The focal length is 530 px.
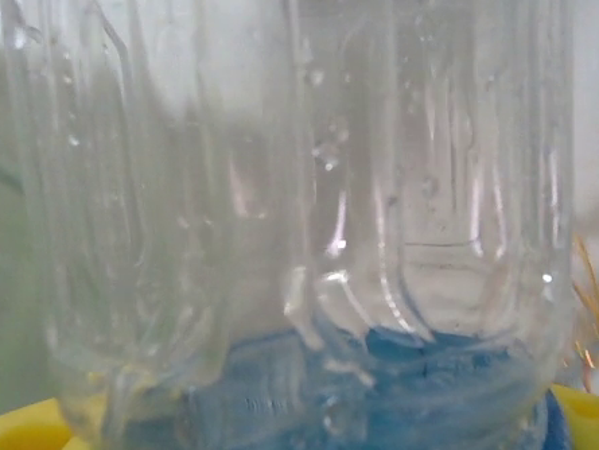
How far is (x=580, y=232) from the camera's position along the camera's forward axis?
1.954 feet

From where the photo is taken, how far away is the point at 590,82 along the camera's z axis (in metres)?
0.457

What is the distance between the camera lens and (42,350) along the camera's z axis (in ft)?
0.969

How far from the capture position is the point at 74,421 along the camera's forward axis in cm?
7.7

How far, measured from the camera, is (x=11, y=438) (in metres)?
0.075

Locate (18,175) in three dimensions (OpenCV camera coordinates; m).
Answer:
(-0.145, -0.025, 0.286)

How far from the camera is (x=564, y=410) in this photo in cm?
7.6

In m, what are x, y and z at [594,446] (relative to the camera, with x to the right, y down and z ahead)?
(0.040, 0.030, 0.066)

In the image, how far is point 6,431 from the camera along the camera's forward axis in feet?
0.248

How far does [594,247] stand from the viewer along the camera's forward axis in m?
0.623
